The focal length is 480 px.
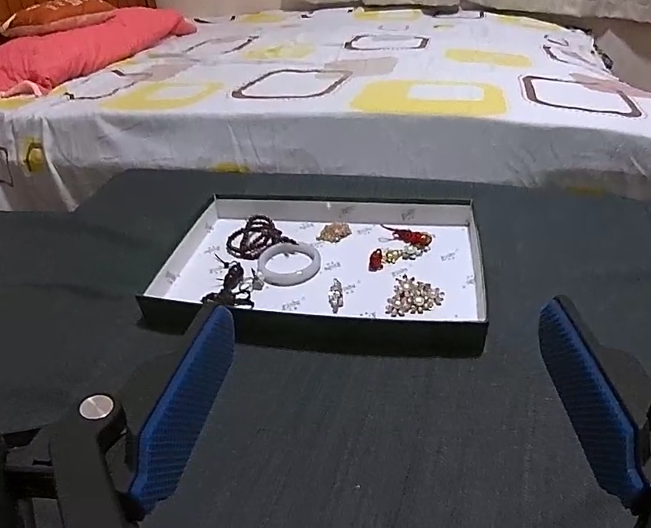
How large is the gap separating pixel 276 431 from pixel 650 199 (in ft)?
2.080

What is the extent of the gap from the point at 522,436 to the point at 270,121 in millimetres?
618

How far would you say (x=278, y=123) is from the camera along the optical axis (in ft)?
2.486

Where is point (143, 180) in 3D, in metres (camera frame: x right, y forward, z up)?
(-0.318, 0.783, 0.133)

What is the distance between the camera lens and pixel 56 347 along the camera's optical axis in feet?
1.423

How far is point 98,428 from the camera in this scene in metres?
0.077

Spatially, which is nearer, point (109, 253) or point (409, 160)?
point (109, 253)

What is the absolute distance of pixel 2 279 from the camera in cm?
53.2

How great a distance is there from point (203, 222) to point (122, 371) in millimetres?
233

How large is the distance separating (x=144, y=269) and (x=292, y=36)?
113.4cm

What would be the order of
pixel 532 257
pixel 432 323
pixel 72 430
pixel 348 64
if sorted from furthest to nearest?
1. pixel 348 64
2. pixel 532 257
3. pixel 432 323
4. pixel 72 430

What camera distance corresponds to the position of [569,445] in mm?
305

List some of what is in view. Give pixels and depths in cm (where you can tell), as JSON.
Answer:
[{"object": "tray", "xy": [318, 333], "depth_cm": 41.4}, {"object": "bangle", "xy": [289, 262]}, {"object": "gold brooch", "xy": [416, 294], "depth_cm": 45.7}]

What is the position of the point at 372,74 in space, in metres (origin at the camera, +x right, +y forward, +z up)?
(0.092, 0.922, 0.385)

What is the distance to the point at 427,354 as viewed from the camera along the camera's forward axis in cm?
40.4

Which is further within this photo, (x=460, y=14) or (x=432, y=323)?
(x=460, y=14)

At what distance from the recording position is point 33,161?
0.956 meters

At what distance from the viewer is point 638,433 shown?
0.067 metres
